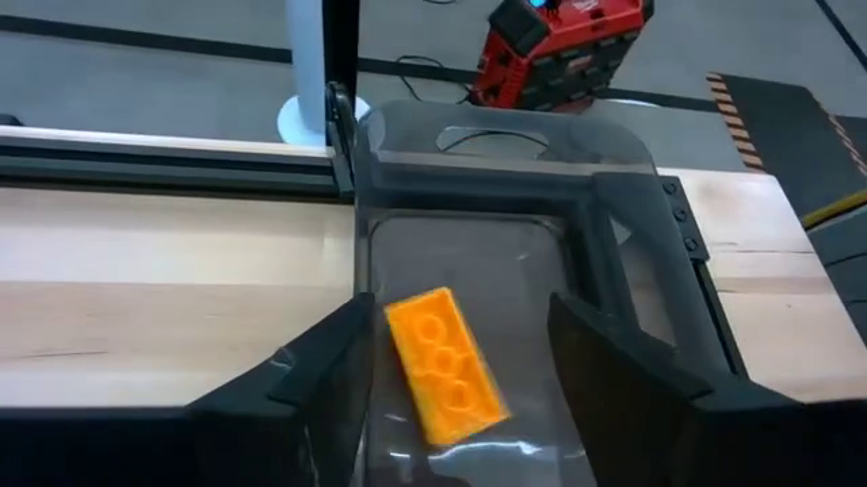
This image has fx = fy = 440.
TCP correction for the orange block ... 0cm to the left, then 6cm down
the orange block forward separation from the gripper tips along the approach axis ... 6cm
